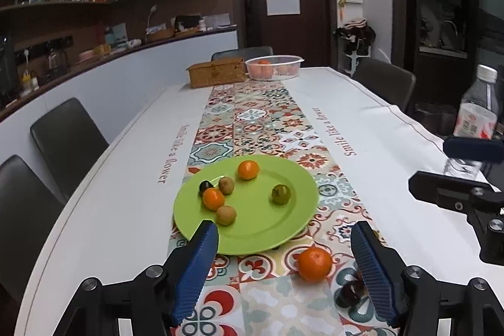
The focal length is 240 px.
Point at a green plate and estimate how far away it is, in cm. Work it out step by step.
Pixel: (264, 224)
Edge pixels: (173, 216), (318, 193)
Apparent size = √((318 − 173)² + (216 − 193)²) = 147 px
Actual size ≈ 21.4 cm
Distance from the camera = focal length × actual size ÷ apparent size = 240 × 21.4 ÷ 147 = 34.9 cm
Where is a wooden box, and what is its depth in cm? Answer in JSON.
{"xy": [220, 71], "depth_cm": 98.3}
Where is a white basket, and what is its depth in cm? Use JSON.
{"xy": [272, 68], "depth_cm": 96.9}
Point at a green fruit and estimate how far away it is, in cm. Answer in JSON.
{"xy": [281, 193], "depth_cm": 34.5}
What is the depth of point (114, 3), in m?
1.341
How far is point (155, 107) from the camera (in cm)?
83.1
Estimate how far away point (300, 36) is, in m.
2.243
